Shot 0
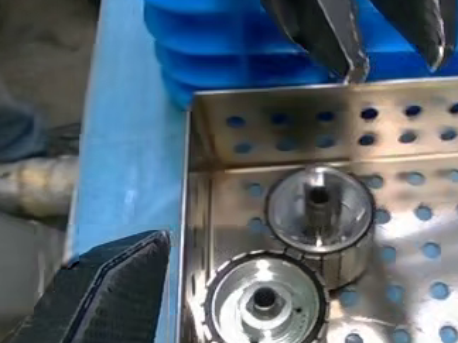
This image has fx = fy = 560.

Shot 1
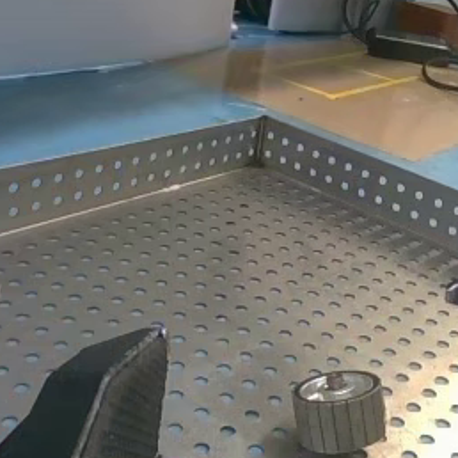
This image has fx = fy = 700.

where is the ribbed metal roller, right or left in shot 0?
right
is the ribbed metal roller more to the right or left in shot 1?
right
